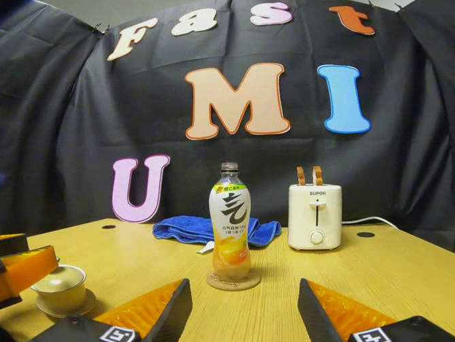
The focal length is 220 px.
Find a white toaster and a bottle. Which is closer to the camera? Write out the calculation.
White toaster: pixel (314, 217), depth ≈ 42.2 cm
Bottle: pixel (230, 226), depth ≈ 27.8 cm
Compare the depths: 27.8 < 42.2
Answer: bottle
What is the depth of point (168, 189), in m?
0.709
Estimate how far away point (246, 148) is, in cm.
64.5
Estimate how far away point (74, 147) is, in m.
0.735
